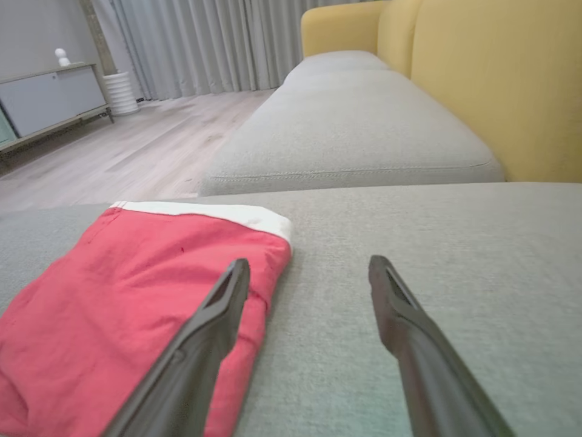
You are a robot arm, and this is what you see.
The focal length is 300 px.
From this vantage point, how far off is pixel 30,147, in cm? 242.4 centimetres
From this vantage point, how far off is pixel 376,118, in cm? 63.0 centimetres
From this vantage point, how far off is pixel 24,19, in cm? 233.0 centimetres
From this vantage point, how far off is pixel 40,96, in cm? 208.2 centimetres
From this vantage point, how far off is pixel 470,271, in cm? 20.6 centimetres
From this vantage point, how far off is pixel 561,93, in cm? 40.1 centimetres
